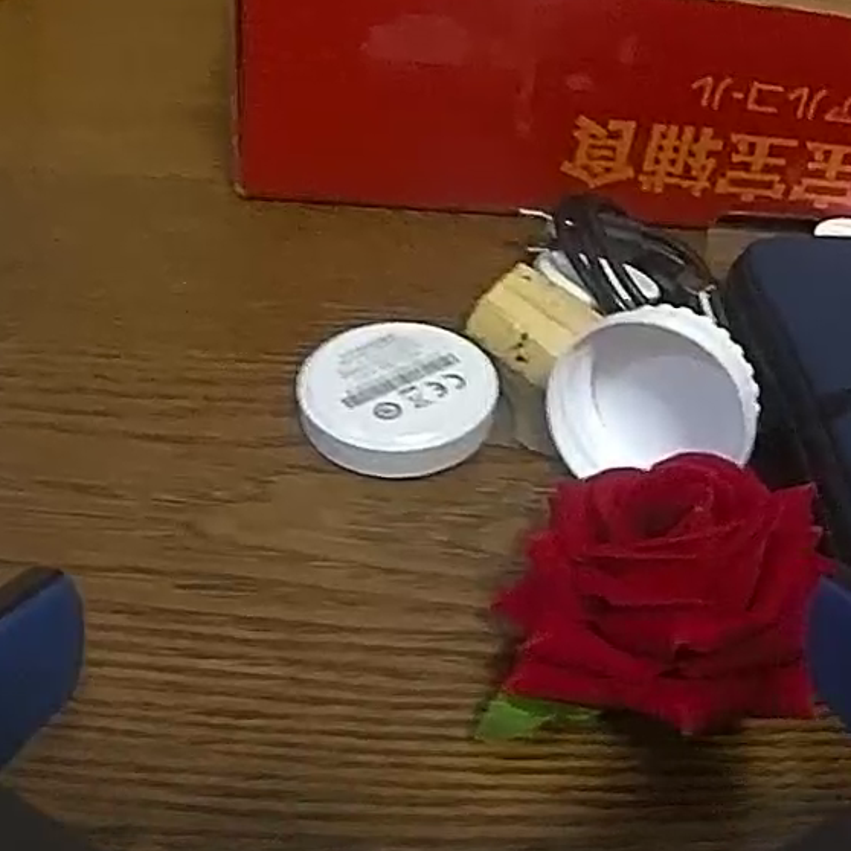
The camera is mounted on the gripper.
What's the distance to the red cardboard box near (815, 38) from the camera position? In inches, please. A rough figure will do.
11 inches.
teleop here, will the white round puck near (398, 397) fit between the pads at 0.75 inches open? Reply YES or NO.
NO.
